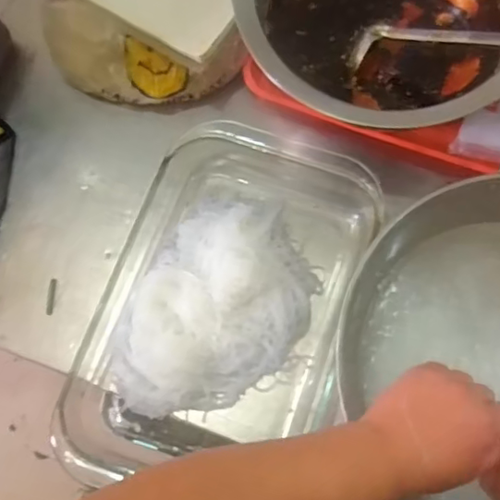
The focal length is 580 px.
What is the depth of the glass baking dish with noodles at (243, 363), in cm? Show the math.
Edges: (222, 121), (114, 483)
Real span ≈ 38.8 cm
Apparent span = √((222 − 114)² + (483 − 121)²) = 378 px
Distance from the camera = focal length × real span / apparent span = 580 × 38.8 / 378 = 59.5 cm
